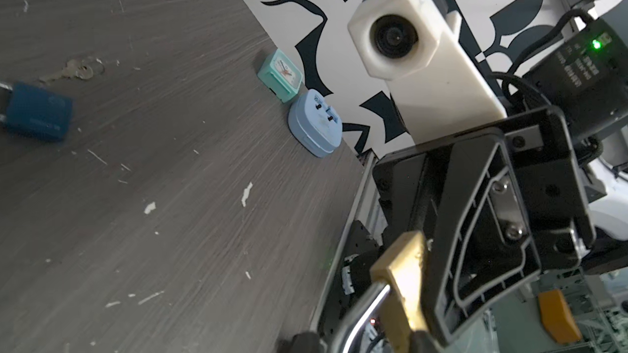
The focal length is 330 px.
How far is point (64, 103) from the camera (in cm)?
26.6
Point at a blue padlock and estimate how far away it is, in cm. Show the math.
Pixel: (38, 110)
Edge pixels: (3, 124), (15, 83)
Size in pixels = √((15 - 3)² + (124 - 83)²) = 43 px
Actual size ≈ 3.1 cm
Distance from the camera = focal length · actual size / size in pixels = 330 · 3.1 / 43 = 23.8 cm
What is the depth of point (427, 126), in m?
0.181
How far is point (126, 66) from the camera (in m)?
0.341
